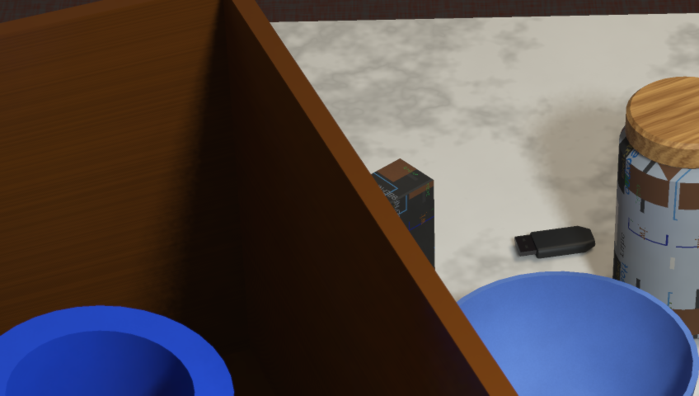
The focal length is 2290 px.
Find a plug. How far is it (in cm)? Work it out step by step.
Location: (555, 242)
Edges: (516, 247), (593, 237)
Span in pixels = √((593 − 516)² + (247 − 237)²) = 78 px
Physical span ≈ 4.2 cm
Depth = focal length × physical span / span in pixels = 2290 × 4.2 / 78 = 123.3 cm
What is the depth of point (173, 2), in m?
1.032
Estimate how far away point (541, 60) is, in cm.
137.4
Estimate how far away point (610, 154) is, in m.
1.295
